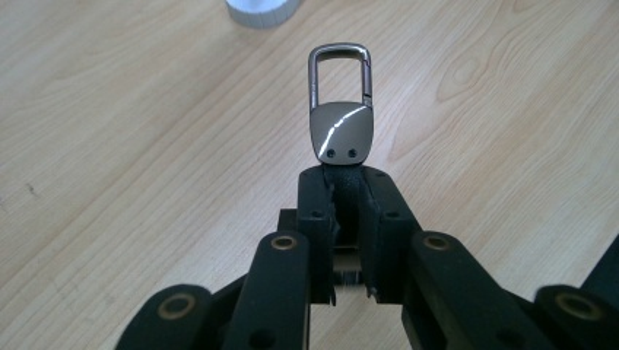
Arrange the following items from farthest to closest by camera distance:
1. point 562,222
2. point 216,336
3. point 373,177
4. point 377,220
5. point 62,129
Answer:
point 62,129 → point 562,222 → point 373,177 → point 377,220 → point 216,336

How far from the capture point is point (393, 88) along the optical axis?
0.223m

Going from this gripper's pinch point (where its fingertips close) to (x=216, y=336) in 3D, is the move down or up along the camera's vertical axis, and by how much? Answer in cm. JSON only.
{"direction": "down", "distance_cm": 2.4}

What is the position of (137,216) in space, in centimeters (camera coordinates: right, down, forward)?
(-11.5, 2.8, 21.1)

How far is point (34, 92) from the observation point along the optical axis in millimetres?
245

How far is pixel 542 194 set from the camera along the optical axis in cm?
19.5

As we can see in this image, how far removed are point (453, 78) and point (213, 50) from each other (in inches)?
7.03

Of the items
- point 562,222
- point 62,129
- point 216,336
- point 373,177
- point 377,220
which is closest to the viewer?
point 216,336

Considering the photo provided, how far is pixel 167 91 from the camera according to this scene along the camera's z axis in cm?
23.6

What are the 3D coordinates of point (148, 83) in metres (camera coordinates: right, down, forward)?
(-0.123, -0.070, 0.239)

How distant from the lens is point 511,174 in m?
0.200

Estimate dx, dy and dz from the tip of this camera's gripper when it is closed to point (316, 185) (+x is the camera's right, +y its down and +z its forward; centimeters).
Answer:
(-0.8, -0.4, -1.4)

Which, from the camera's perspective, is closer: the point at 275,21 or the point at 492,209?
the point at 492,209

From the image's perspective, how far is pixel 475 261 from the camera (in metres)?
0.066

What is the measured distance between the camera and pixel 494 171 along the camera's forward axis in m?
0.202

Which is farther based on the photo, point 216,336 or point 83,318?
point 83,318

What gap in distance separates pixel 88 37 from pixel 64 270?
183 millimetres

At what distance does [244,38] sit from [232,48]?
12 millimetres

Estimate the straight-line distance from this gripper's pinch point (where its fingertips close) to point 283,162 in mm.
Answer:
106

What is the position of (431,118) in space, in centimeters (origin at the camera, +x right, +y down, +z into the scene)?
(8.3, -3.8, 21.5)

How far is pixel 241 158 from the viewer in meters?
0.217

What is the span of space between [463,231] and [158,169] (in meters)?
0.204

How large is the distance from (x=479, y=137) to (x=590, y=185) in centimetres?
7.0

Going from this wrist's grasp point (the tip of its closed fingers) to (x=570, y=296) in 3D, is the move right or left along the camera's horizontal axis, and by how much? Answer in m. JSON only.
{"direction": "right", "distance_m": 0.039}

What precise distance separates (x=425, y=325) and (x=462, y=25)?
236 millimetres

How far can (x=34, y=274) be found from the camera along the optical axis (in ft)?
0.673
